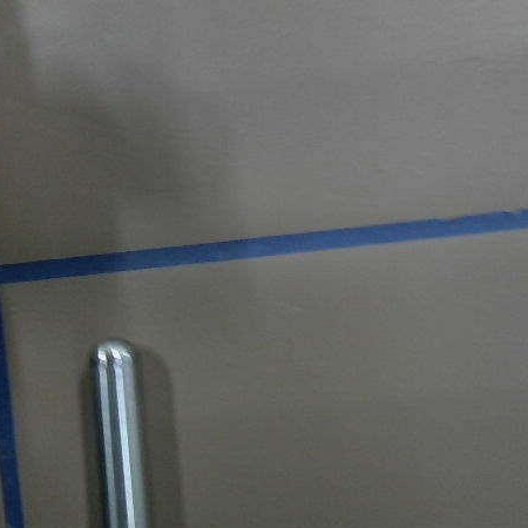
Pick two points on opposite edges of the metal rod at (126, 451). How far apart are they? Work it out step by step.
Physical size ≈ 1.8 cm
Edges: (103, 453), (140, 450)
Size in pixels = √((140 − 103)² + (453 − 450)²) = 37 px
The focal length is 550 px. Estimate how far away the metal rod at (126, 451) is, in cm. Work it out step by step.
Distance from the camera = focal length × physical size / size in pixels = 550 × 1.8 / 37 = 26.8 cm
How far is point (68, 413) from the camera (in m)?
0.277
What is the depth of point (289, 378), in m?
0.271
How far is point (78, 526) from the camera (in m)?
0.276
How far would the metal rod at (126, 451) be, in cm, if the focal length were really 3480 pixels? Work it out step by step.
Distance from the camera = focal length × physical size / size in pixels = 3480 × 1.8 / 37 = 169.3 cm
